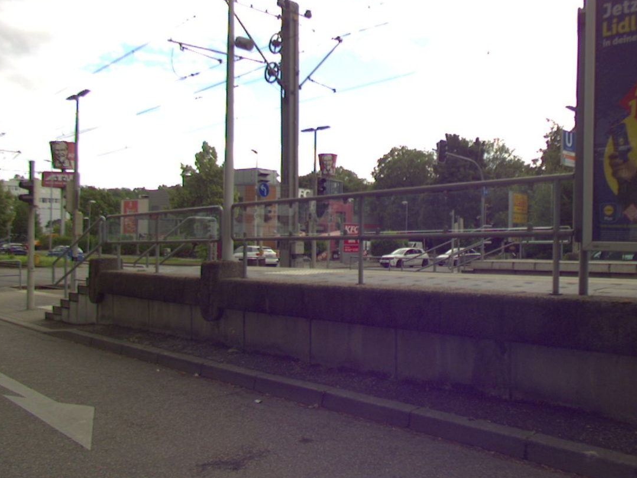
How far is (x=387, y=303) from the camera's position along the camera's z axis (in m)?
5.25

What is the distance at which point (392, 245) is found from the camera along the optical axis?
4793cm

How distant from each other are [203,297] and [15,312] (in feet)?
24.4

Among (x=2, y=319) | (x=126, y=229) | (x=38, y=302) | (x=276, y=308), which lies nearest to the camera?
(x=276, y=308)

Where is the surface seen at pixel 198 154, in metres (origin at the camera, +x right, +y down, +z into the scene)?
(-9.43, -6.61, 48.80)

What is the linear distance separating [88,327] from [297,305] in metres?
5.01

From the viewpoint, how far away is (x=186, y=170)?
4904cm

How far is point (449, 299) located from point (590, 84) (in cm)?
195

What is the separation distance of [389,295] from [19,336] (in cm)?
734

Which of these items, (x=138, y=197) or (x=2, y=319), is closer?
(x=2, y=319)

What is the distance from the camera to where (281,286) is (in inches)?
252

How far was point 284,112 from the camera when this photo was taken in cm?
1555

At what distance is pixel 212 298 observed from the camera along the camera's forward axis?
738 centimetres

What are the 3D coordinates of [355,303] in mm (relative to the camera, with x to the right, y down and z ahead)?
(355, 584, 5546)

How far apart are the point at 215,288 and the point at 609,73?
5.02 m

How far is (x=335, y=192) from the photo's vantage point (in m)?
6.08

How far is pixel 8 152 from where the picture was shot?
38.3 m

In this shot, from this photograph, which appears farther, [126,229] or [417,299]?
[126,229]

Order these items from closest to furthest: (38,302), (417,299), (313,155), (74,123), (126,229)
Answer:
(417,299) → (38,302) → (74,123) → (313,155) → (126,229)

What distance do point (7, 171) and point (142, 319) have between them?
1327 inches

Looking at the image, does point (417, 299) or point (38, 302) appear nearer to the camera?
point (417, 299)

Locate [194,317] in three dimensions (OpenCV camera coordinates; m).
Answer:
(-1.55, 0.97, 7.84)

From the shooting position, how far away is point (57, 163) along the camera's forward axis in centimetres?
8433
